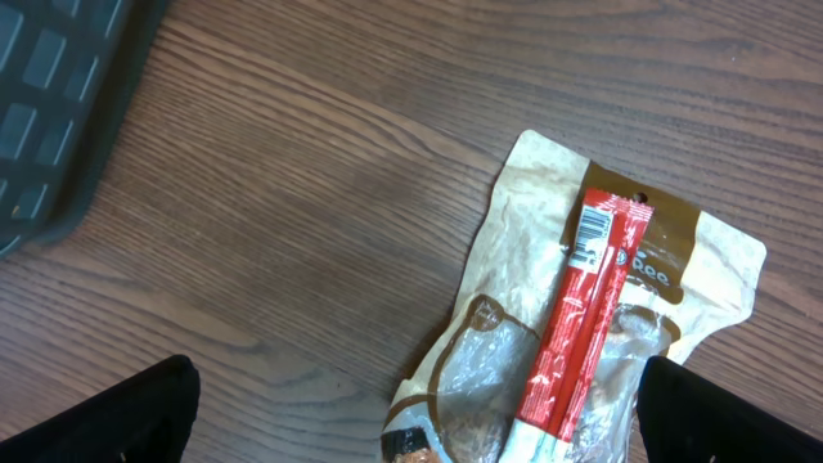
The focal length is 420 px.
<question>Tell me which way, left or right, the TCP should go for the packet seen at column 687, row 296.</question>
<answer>Right.</answer>
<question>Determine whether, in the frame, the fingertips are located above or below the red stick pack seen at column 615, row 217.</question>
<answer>Below.</answer>
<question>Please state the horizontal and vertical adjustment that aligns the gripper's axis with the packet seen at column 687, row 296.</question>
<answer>Right 14.7 cm and down 5.5 cm.</answer>
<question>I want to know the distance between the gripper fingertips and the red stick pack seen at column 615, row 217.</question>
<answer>16.4 cm.</answer>
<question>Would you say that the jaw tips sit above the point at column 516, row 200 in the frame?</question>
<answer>No.</answer>
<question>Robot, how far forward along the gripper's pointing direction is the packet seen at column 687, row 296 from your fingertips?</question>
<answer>11.3 cm.</answer>
